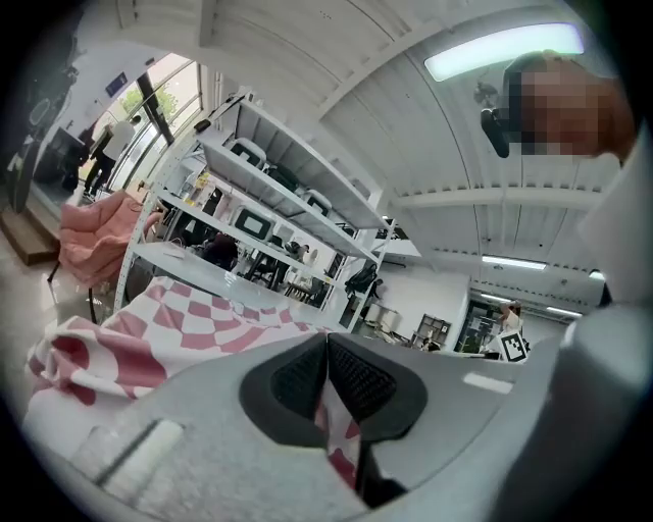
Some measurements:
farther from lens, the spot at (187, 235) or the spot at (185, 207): the spot at (187, 235)
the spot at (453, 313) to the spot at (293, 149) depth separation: 8.2 feet
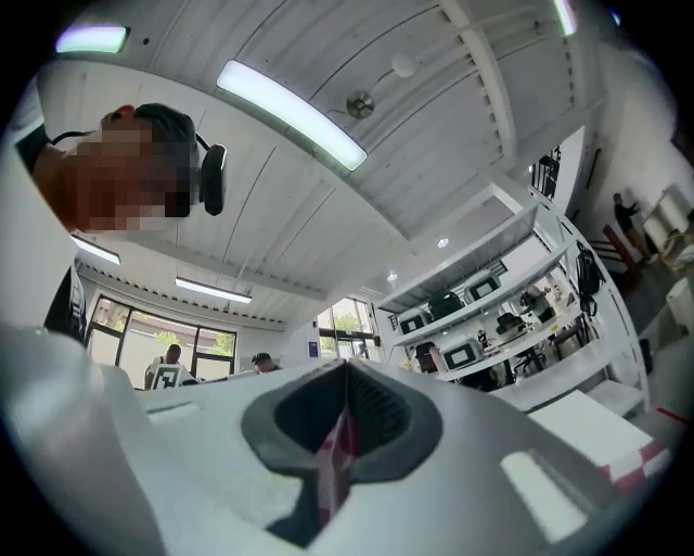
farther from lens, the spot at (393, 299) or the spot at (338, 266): the spot at (338, 266)
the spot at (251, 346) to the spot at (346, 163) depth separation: 7.7 feet
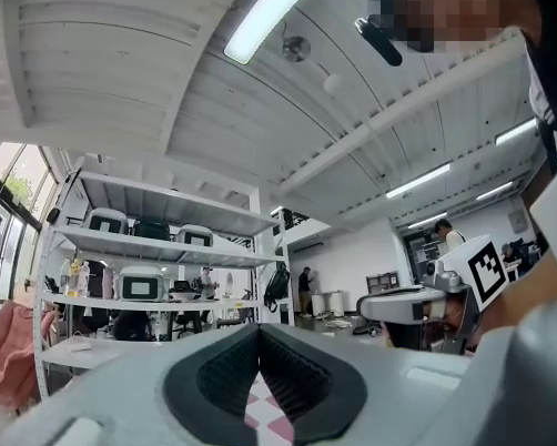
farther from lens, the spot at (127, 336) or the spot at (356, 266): the spot at (356, 266)
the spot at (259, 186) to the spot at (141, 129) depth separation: 3.6 feet
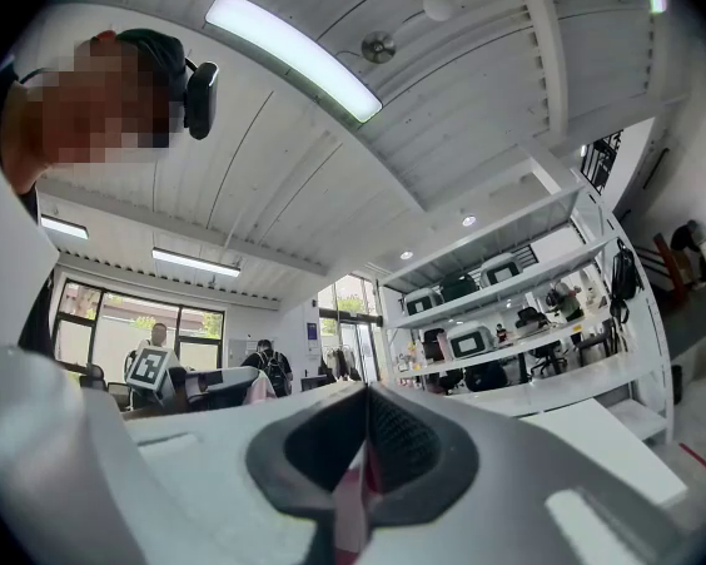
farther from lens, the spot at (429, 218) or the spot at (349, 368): the spot at (349, 368)
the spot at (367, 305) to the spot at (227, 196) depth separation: 16.9 feet
